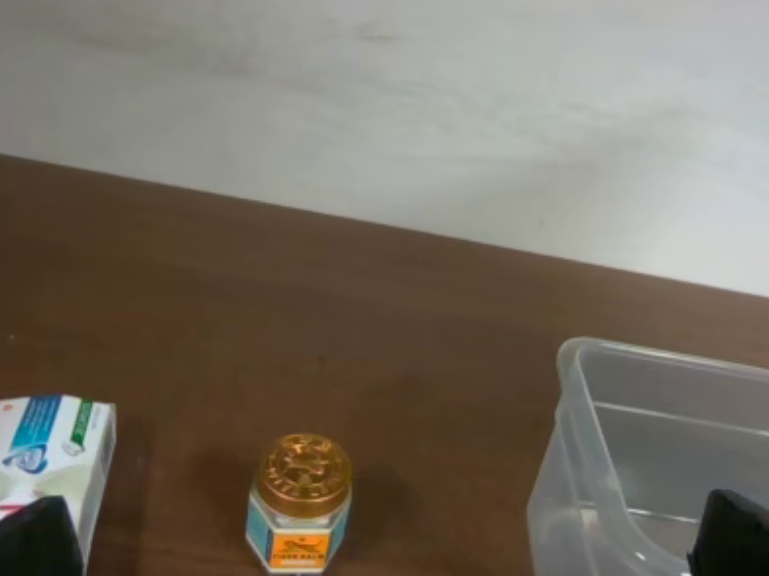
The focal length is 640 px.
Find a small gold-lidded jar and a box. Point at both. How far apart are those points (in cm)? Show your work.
Small gold-lidded jar: at (301, 486), depth: about 25.6 cm
Box: at (44, 455), depth: about 26.8 cm
Difference in the image plane: about 11.1 cm
Depth difference = 26.8 - 25.6 = 1.2 cm
Straight-line distance = sqrt(difference in the image plane^2 + depth difference^2) = sqrt(11.1^2 + 1.2^2) = 11.2 cm
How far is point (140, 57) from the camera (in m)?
0.56
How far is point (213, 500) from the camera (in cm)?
30.3
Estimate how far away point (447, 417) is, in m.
0.39
